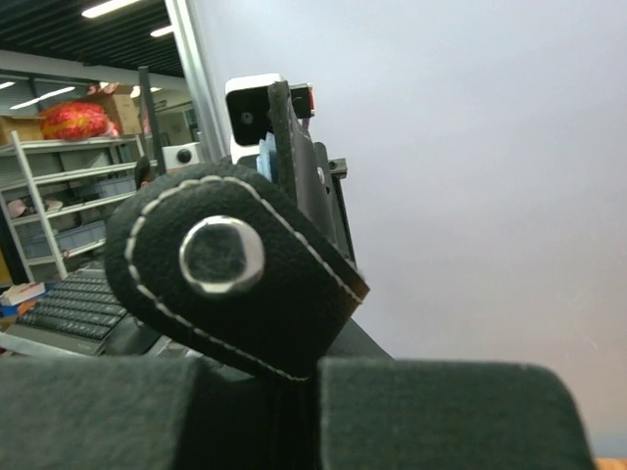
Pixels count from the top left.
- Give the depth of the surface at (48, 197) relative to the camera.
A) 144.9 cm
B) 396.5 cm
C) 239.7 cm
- B) 396.5 cm
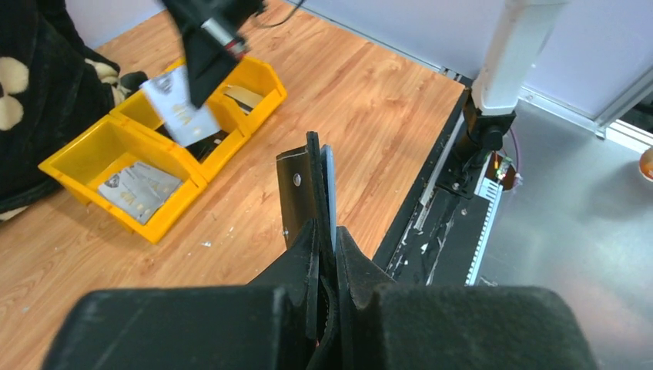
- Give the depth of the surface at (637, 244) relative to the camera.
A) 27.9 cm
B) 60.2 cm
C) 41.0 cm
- B) 60.2 cm
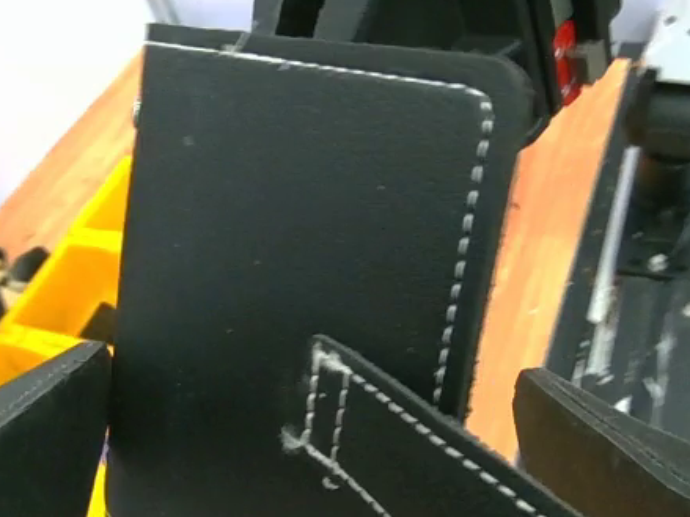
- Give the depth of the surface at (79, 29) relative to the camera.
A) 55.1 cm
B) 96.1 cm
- B) 96.1 cm
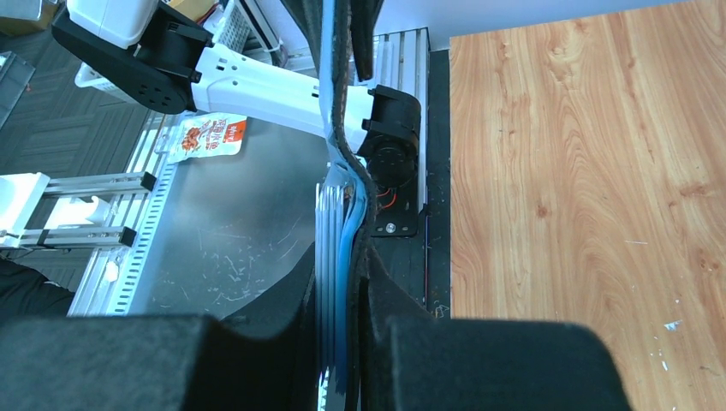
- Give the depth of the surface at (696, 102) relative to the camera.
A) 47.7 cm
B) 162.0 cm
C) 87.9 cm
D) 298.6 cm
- A) 47.7 cm
